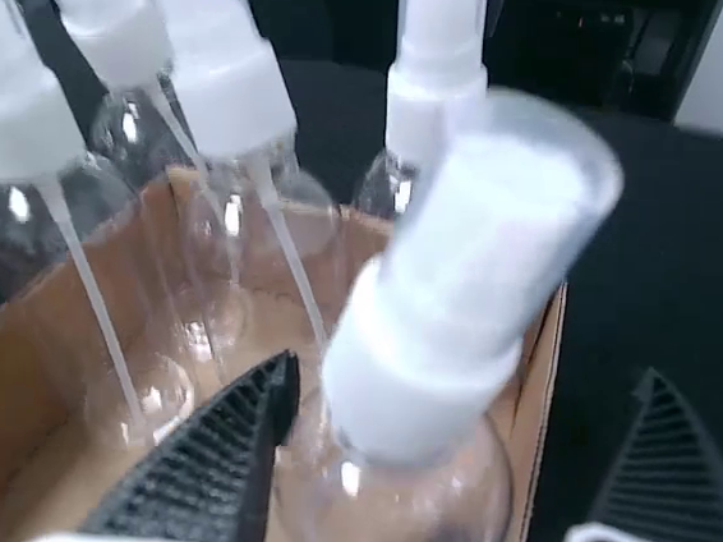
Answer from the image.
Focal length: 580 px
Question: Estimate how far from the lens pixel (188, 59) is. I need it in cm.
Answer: 10.8 cm

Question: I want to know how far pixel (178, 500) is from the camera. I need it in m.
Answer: 0.083 m

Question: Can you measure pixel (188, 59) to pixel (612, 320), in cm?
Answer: 18.0 cm

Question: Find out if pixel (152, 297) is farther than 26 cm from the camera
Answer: no

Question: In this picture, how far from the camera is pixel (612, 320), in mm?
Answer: 221 mm

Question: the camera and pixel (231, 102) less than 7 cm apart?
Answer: no

